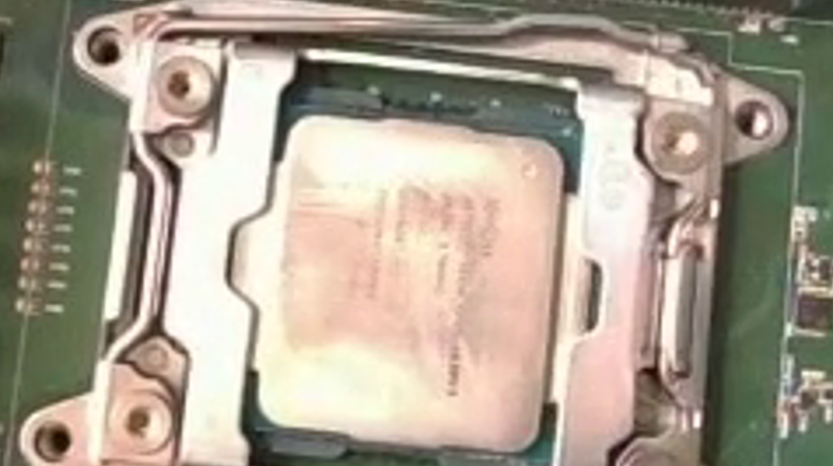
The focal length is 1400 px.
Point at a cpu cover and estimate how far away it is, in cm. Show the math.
Location: (649, 250)
Opposite edges: (114, 255), (711, 304)
Size in pixels = √((711 - 114)² + (304 - 255)²) = 599 px
Physical size ≈ 8.3 cm
Distance = focal length × physical size / size in pixels = 1400 × 8.3 / 599 = 19.4 cm
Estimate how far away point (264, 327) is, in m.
0.189
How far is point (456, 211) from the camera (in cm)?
19.0
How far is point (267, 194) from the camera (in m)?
0.191
